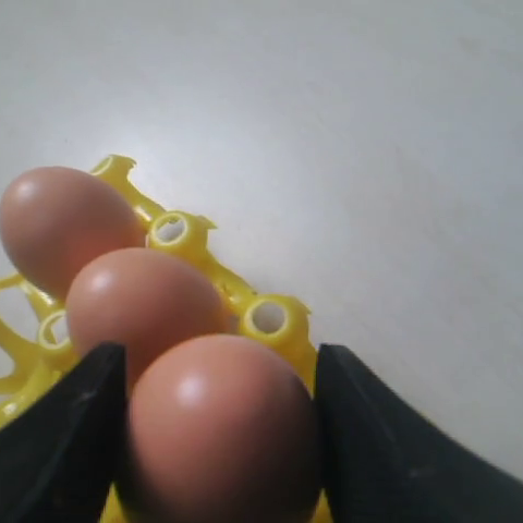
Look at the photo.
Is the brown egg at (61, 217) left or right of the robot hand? left
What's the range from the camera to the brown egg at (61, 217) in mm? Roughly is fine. 163 millimetres
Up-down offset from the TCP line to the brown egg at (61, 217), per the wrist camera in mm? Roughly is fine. up by 21 millimetres
